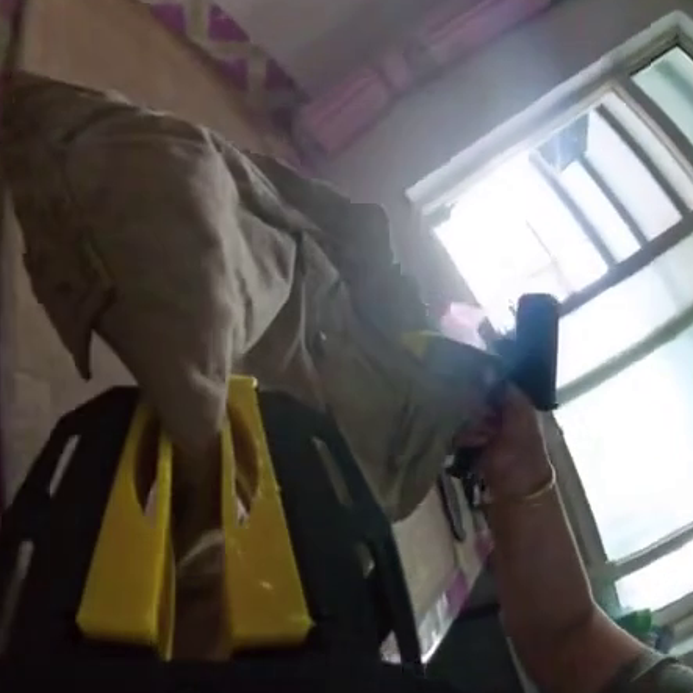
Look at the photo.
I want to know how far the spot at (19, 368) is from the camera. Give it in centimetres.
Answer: Approx. 30.0 centimetres
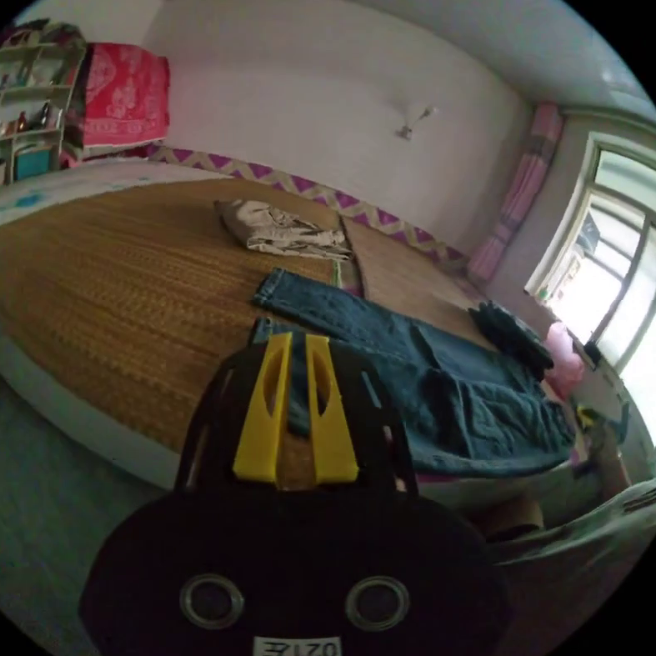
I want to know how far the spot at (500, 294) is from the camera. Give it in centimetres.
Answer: Approx. 215.7 centimetres
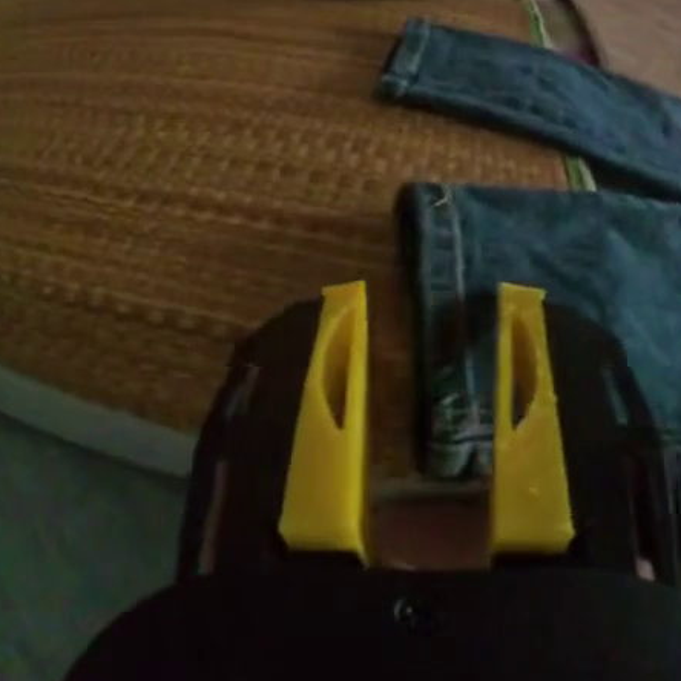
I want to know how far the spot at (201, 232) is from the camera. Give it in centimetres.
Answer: Approx. 30.0 centimetres
